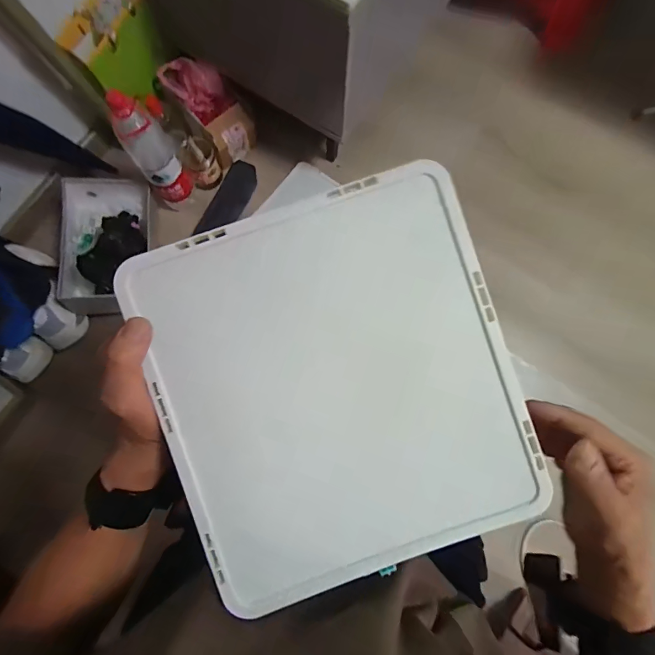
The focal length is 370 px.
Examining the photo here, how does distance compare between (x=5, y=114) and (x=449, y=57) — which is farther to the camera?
(x=449, y=57)

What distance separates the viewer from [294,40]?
0.771 metres

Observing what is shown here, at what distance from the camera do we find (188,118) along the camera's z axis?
850 mm

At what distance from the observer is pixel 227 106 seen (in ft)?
2.817

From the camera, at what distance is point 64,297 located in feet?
2.502

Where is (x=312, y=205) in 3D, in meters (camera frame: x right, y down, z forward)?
(-0.010, -0.084, 0.256)

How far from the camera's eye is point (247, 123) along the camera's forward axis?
90.4 centimetres

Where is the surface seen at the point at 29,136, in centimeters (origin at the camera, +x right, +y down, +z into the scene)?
(-63.7, -40.9, 79.7)

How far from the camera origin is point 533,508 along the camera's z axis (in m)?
0.261

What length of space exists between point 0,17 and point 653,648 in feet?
3.653

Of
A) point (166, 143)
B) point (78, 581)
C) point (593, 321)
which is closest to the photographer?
point (78, 581)

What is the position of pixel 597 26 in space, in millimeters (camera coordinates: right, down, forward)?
(735, -819, 1015)

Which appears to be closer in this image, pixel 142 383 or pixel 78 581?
pixel 142 383

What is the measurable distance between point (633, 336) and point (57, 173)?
1898 mm

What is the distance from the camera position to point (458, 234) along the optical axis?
257 mm

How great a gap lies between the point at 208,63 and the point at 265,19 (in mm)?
153

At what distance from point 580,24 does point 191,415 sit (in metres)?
1.400

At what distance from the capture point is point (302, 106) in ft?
2.889

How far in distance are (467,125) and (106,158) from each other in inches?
34.91

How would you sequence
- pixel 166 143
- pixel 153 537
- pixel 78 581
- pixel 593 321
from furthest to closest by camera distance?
pixel 593 321, pixel 166 143, pixel 153 537, pixel 78 581

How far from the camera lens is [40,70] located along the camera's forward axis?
2.403 feet

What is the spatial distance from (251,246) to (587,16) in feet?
4.284

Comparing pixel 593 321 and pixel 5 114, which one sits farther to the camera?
pixel 593 321
